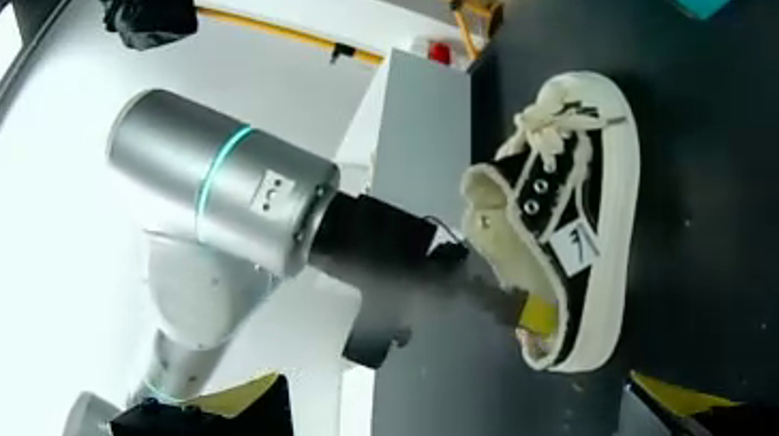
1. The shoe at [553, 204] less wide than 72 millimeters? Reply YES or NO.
NO
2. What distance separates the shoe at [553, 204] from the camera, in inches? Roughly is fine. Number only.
13
